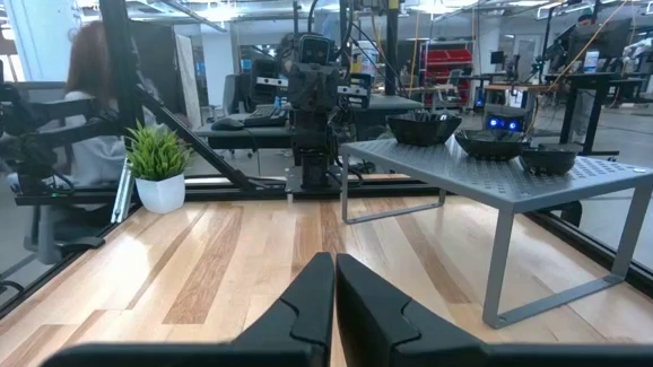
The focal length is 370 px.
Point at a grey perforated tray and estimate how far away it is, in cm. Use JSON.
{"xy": [495, 182], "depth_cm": 37.4}
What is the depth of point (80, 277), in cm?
48.3
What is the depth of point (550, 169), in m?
0.385
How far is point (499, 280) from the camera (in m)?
0.347
